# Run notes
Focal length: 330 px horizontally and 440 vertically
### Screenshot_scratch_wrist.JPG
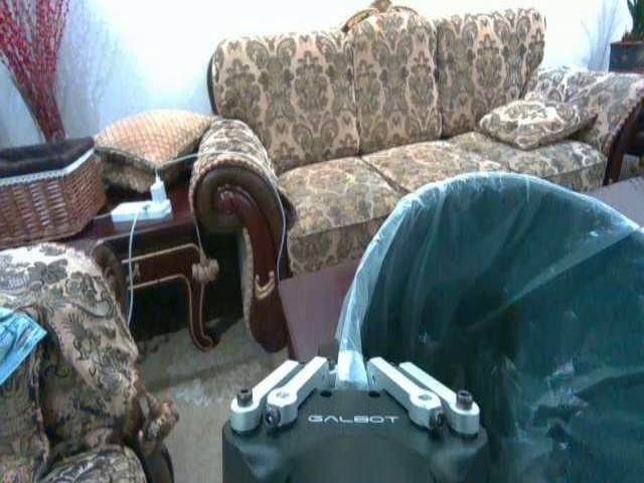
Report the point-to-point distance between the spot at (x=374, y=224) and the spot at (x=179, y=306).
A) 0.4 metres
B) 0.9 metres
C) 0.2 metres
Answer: B
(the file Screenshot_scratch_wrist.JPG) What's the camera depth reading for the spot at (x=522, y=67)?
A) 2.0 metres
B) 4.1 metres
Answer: A
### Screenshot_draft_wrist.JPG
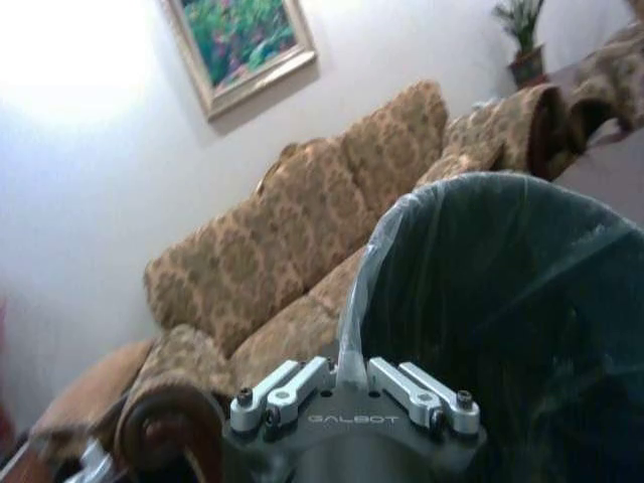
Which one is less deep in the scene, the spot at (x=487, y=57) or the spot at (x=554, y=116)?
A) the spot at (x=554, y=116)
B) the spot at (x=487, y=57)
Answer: A
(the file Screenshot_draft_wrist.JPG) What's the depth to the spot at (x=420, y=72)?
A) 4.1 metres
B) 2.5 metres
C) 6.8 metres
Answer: B
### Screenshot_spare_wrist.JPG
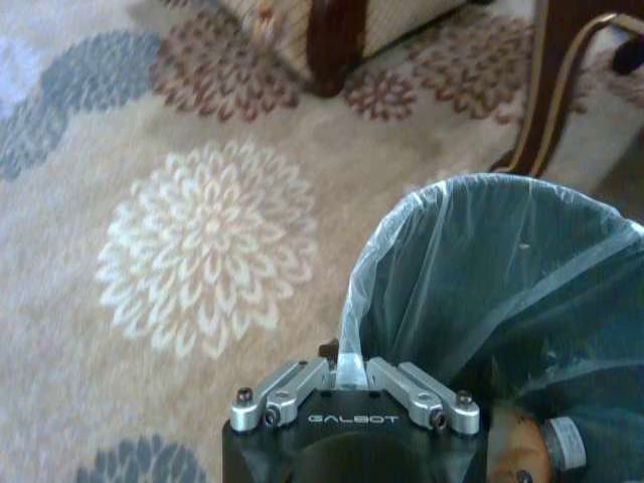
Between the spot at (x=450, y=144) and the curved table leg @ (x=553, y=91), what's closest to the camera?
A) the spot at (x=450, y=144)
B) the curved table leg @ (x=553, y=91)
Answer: B
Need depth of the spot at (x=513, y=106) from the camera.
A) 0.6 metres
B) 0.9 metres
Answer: B
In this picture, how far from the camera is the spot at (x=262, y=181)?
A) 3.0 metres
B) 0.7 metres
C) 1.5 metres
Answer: B
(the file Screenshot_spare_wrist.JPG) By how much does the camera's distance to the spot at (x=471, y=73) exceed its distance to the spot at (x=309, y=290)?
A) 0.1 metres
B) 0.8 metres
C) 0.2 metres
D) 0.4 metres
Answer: D
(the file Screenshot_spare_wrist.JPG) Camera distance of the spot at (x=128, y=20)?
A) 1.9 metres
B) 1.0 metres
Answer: B
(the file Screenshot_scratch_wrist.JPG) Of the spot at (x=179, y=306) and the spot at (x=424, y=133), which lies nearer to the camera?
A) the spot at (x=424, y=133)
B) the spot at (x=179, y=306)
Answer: B
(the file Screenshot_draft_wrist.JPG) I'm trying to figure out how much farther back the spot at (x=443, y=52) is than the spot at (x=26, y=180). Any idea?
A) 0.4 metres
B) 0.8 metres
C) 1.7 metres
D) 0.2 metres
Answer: B
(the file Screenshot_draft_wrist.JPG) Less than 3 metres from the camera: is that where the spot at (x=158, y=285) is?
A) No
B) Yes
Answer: B
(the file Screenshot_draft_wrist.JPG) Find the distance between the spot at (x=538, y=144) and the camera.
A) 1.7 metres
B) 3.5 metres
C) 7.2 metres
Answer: A
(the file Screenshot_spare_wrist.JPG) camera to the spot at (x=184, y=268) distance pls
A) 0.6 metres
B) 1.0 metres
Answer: A
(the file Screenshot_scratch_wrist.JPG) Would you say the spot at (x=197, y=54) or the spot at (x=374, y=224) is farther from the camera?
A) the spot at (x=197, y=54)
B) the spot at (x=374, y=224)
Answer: A
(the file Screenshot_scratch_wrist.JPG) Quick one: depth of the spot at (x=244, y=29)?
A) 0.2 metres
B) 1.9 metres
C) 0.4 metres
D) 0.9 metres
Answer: B
